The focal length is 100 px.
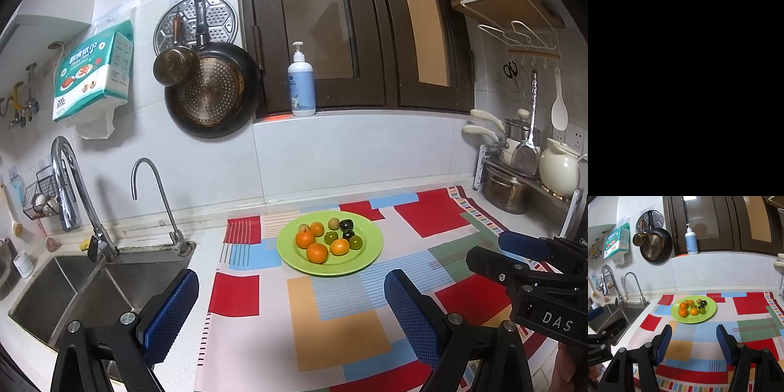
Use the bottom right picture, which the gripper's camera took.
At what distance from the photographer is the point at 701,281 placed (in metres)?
0.548

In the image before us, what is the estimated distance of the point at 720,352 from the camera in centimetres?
23.7

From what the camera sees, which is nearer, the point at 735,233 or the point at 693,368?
the point at 693,368

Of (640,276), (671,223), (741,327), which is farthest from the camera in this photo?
(640,276)

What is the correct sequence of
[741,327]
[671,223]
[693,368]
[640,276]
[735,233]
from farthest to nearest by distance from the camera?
[640,276], [671,223], [735,233], [741,327], [693,368]

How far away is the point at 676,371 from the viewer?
207 millimetres

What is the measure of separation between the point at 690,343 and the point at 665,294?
40.6 cm

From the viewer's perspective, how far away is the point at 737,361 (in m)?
0.053

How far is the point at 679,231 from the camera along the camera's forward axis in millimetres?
495

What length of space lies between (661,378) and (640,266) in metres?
0.647

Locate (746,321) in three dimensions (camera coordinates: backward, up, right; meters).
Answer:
(-0.324, -0.109, 0.248)

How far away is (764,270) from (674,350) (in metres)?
0.608

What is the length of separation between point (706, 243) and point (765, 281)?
430 millimetres

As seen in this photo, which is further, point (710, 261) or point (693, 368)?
point (710, 261)

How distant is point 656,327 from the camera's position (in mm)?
392

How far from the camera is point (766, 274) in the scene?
1.345ft

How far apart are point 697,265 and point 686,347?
0.412 m

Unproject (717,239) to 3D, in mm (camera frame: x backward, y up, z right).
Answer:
(-470, 319, 173)

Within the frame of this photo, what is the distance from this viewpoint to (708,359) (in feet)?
0.737

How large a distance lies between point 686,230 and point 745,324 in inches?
22.78

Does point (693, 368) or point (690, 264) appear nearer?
point (693, 368)

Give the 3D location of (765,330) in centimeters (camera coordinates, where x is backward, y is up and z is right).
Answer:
(-25.1, -13.4, 30.3)

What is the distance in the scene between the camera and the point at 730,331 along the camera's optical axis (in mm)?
300
